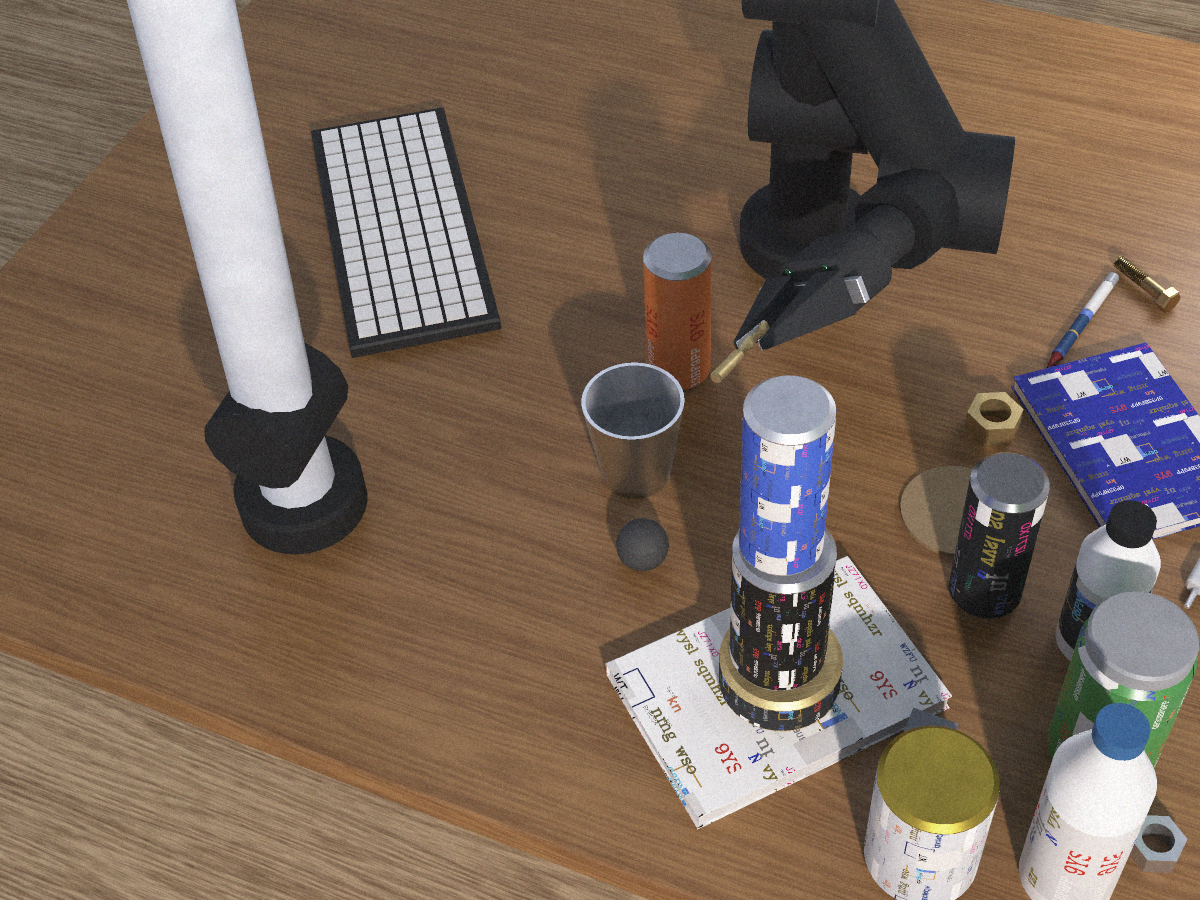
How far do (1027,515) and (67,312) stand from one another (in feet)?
2.79

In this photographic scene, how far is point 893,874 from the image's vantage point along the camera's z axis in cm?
104.1

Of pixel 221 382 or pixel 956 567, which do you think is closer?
pixel 956 567

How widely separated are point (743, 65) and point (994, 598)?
2.251 ft

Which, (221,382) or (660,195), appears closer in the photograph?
(221,382)

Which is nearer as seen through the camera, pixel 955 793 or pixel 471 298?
pixel 955 793

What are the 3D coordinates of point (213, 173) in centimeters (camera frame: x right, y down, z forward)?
(-23.4, -16.8, 99.6)

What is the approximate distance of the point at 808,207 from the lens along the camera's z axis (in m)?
1.39

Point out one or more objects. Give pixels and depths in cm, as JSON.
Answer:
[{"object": "bottle", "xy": [1090, 809], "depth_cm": 95.3}, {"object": "cup", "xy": [634, 413], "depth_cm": 129.7}]

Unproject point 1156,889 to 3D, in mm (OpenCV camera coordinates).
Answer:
(360, 284, 1063)

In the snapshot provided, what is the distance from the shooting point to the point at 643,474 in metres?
1.26

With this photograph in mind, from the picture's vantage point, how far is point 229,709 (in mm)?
1182

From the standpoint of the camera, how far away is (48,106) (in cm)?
287.8

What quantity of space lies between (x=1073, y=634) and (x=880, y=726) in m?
0.15

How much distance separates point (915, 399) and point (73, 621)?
0.68 m

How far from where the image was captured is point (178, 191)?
3.376ft

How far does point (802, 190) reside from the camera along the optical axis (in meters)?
1.37

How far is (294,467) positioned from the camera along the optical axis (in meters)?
1.18
